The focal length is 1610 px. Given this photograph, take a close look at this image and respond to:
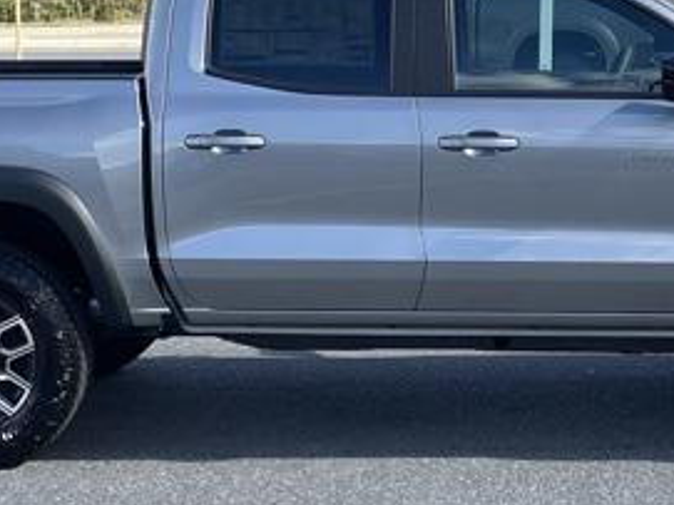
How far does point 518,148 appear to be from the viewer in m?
5.61

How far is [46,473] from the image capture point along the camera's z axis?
19.6ft

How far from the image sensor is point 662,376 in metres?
7.23

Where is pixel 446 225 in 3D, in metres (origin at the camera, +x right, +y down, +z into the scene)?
(0.39, -0.10, 5.70)

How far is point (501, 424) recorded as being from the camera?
650 centimetres

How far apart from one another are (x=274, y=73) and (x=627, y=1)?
1.30 m

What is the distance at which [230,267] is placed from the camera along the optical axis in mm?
5774

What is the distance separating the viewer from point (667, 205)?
561cm

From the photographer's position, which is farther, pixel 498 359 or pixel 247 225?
pixel 498 359

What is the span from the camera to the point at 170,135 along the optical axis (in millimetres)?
5728

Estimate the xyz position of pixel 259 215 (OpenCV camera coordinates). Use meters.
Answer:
(-0.27, -0.13, 5.75)

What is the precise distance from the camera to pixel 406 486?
569 centimetres

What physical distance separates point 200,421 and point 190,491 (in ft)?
3.20

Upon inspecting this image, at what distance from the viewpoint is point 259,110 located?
5.73 meters

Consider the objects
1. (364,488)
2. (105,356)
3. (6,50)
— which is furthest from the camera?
(6,50)

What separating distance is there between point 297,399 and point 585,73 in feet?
6.89

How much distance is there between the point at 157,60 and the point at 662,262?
1.94m

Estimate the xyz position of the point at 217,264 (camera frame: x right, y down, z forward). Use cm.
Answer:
(-42, 4, 578)

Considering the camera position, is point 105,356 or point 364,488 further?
point 105,356

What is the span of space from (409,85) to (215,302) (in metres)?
1.04

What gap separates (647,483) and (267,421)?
1693 mm

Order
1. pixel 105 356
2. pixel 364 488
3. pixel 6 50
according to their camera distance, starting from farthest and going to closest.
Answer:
pixel 6 50
pixel 105 356
pixel 364 488

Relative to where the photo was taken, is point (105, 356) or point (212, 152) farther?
point (105, 356)
